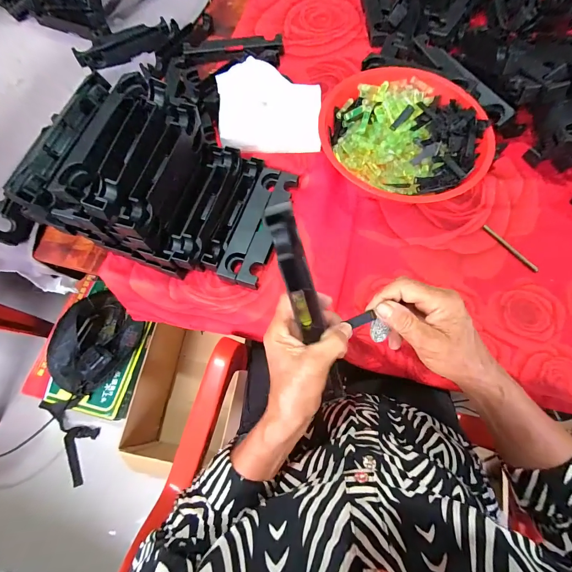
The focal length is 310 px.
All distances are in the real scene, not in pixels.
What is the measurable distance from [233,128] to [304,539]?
515mm

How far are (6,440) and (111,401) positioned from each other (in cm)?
48.2

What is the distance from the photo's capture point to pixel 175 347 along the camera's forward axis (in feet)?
3.037

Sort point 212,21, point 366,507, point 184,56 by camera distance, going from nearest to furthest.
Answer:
point 366,507
point 184,56
point 212,21

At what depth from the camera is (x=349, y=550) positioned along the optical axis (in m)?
0.212

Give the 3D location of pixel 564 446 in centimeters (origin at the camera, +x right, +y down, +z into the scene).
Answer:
(24.9, 14.4, 27.6)

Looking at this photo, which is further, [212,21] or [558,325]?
[212,21]

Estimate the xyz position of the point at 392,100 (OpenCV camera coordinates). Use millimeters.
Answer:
(168, -294, 489)

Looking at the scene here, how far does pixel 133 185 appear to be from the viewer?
379 mm

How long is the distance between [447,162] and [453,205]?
73 mm

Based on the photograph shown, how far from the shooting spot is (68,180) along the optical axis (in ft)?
1.201

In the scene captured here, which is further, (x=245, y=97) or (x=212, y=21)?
(x=212, y=21)

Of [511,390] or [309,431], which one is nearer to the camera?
[511,390]

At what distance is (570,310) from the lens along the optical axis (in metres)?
0.439

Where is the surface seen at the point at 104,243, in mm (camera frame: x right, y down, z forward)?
(-265, -62, 457)

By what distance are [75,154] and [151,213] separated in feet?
0.346

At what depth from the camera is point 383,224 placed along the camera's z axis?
478mm

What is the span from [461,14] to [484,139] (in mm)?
314

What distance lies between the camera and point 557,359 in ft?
1.359

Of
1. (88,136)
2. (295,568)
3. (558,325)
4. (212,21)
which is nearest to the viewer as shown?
(295,568)

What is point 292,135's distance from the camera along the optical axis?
50.8cm

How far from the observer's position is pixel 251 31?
0.660 metres

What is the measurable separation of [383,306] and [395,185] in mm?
269
